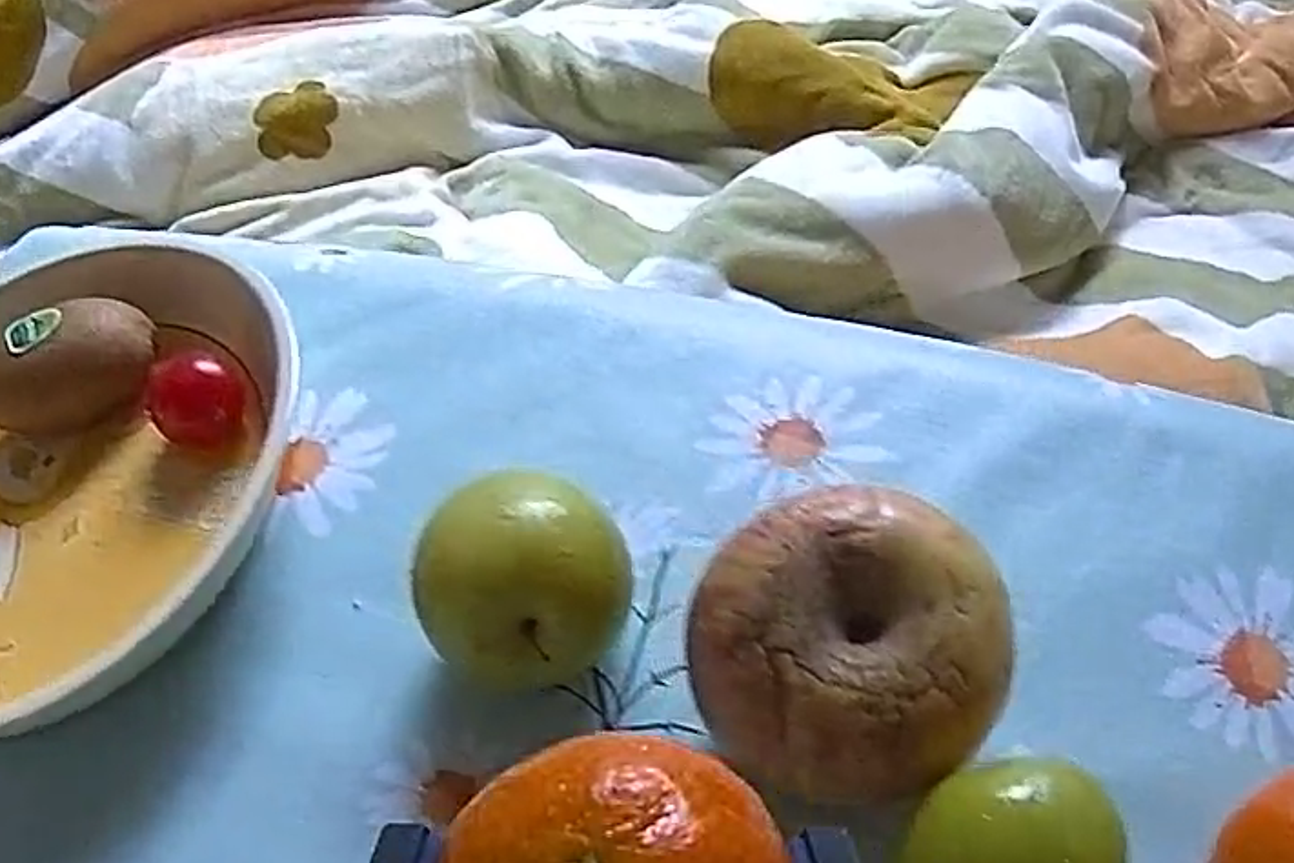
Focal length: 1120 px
Is the green apple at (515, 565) less broad than 88 mm?

yes

To reach the green apple, which vertical direction in the picture must the kiwi travel?

down

Horizontal direction for moving the kiwi to the green apple? (left/right)

right

